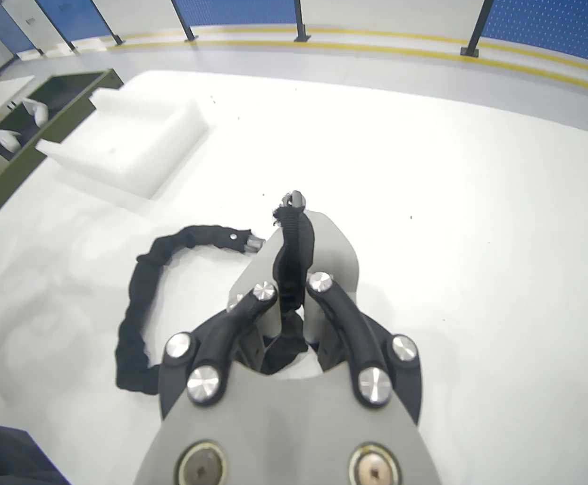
Query: Is the dark green bin at pixel 53,129 more in the foreground than the point at 168,113?
Result: No.
Query: What's the distance from my viewpoint to the point at 459,323 (cm)?
Result: Approximately 19.9 cm.
Query: Not the pixel distance, the real one: how far is the dark green bin at pixel 53,129 from the point at 128,399 (cm)?
Result: Approximately 66.3 cm.
Query: How far is the point at 212,41 from me, looking through this camera (cm)?
Result: Approximately 236.8 cm.
Query: Depth of the point at 128,399 from the viewer (cm)?
Result: Approximately 20.5 cm.
